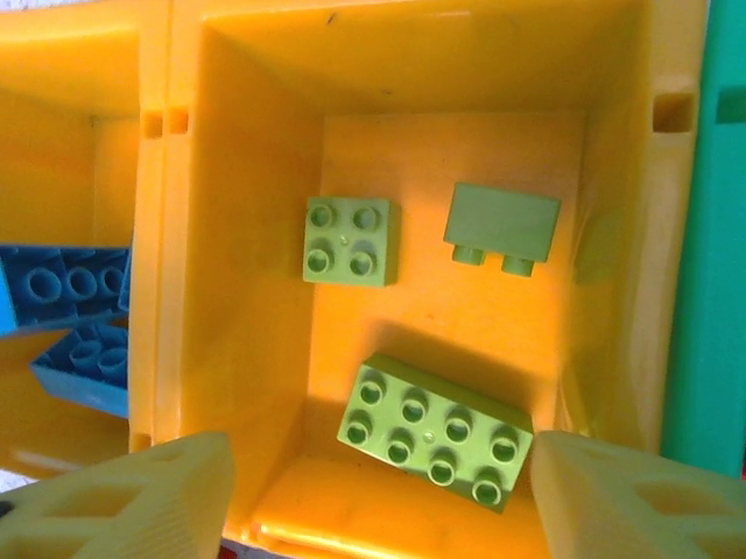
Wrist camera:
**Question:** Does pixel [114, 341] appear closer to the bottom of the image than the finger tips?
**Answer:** No.

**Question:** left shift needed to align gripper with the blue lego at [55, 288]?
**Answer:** Yes.

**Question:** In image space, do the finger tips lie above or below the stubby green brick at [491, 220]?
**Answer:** Below.

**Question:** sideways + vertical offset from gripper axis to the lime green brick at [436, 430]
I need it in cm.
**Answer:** Right 2.0 centimetres, down 4.2 centimetres.

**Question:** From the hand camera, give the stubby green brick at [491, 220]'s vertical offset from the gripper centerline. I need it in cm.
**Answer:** Up 2.8 centimetres.

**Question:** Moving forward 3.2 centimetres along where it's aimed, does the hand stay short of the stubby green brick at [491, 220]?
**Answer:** Yes.

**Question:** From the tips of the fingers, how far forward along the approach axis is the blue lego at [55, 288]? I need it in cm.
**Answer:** 8.4 centimetres.

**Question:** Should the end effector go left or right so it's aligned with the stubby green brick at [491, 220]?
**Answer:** Right.

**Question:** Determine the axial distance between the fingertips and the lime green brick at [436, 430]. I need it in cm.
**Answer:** 5.0 centimetres.

